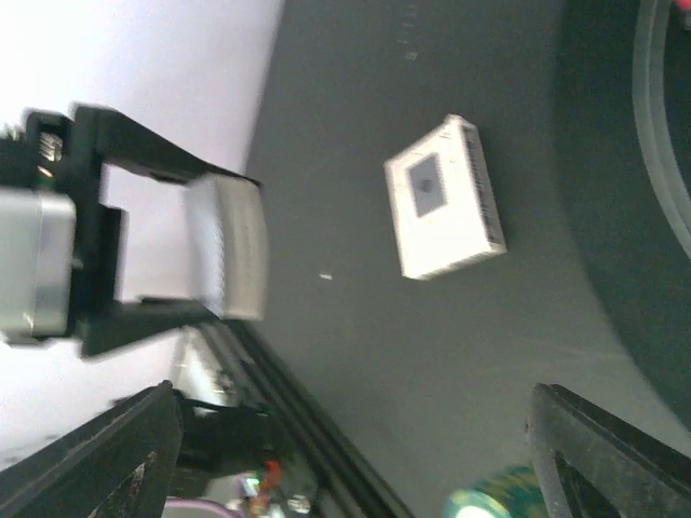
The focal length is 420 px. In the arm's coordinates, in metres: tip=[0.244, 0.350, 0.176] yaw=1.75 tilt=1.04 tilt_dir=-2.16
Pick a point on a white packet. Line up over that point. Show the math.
White packet: at (445, 199)
Going straight down, the gripper lands at: (629, 370)
Offset right in the image ≈ -0.086 m
Offset up in the image ≈ 0.104 m
Image right, in the arm's axes = (cos(yaw), sin(yaw)) = (cos(1.75), sin(1.75)) = (-0.178, 0.984)
Image up, in the arm's axes = (-sin(yaw), cos(yaw)) = (-0.984, -0.178)
Move = offset right × image right + offset up × image up = -0.086 × (-0.178, 0.984) + 0.104 × (-0.984, -0.178) = (-0.087, -0.103) m
Target = tip + move = (0.244, 0.350) + (-0.087, -0.103) = (0.157, 0.247) m
Length of the move = √((-0.087)² + (-0.103)²) = 0.135 m
Lined up already (within 0.02 m)? 0.135 ≥ 0.02, so no
